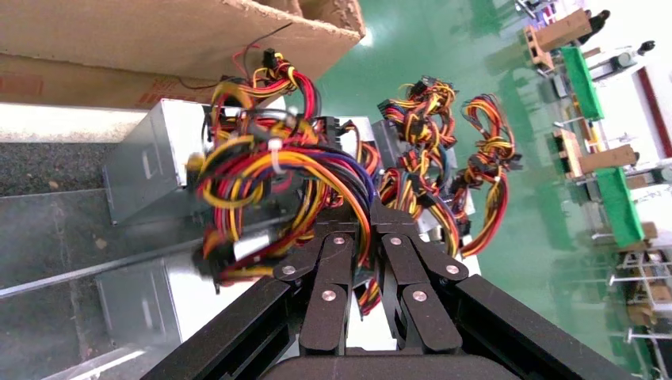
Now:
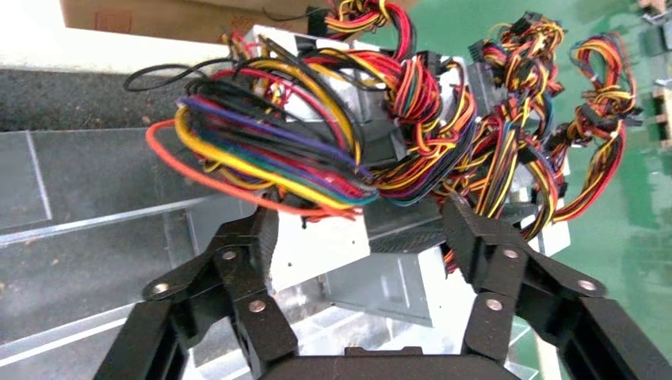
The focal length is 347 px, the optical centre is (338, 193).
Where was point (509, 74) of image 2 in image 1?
[408, 130]
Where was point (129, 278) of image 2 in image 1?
[24, 356]
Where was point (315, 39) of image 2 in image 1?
[223, 108]
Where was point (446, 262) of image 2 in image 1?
[361, 305]
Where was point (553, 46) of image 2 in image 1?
[448, 103]
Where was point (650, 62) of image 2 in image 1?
[548, 108]
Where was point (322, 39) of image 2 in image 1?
[231, 108]
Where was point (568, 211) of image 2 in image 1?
[474, 246]
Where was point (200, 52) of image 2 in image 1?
[111, 119]
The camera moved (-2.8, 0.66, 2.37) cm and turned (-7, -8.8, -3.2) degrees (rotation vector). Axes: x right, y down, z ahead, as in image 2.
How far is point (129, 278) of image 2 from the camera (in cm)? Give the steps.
Same point in image 1: (24, 356)
Lens distortion: small
With the camera's turn undone = (24, 356) rotated by (7, 8.8, 3.2) degrees = (114, 279)
Disparity in x = 114 - 129 = -15 px
Pixels from centre = 114 - 338 = -224 px
Depth = (focal length * move right - pixels from centre * move ahead) / disparity = (347 * (-2.8) - (-224) * 2.37) / (-15) = (-971.6 - (-530.88)) / (-15) = -440.72 / (-15) = 29.4 cm
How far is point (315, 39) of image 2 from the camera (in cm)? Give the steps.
Same point in image 1: (223, 108)
Lens distortion: small
With the camera's turn undone = (223, 108) rotated by (7, 8.8, 3.2) degrees = (283, 61)
Disparity in x = 283 - 315 = -32 px
Pixels from centre = 283 - 338 = -55 px
Depth = (focal length * move right - pixels from centre * move ahead) / disparity = (347 * (-2.8) - (-55) * 2.37) / (-32) = (-971.6 - (-130.35)) / (-32) = -841.25 / (-32) = 26.3 cm
